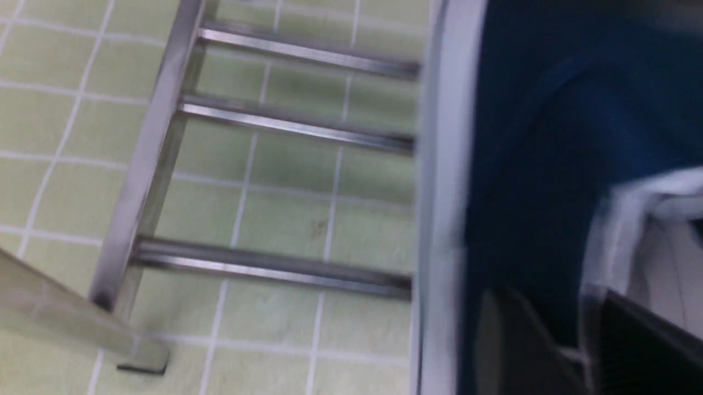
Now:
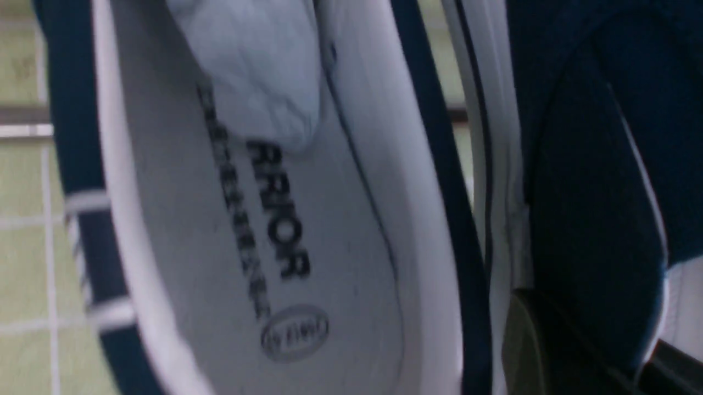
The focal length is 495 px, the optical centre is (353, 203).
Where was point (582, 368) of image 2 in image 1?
on the gripper
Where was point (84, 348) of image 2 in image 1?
out of view
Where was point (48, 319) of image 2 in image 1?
out of view
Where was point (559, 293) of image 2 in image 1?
on the gripper
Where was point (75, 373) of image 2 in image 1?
out of view
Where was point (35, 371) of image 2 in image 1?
out of view
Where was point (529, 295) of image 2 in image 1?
on the gripper
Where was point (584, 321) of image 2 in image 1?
on the gripper
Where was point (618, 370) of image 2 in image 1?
on the gripper
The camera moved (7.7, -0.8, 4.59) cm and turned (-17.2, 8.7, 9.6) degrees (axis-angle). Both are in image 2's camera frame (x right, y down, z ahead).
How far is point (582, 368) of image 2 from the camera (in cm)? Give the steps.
In image 1: it moves with the camera, so can't triangulate
Depth ≈ 8.6 cm
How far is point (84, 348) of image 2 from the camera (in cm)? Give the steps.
In image 1: out of view, so can't triangulate
Depth ≈ 20.0 cm
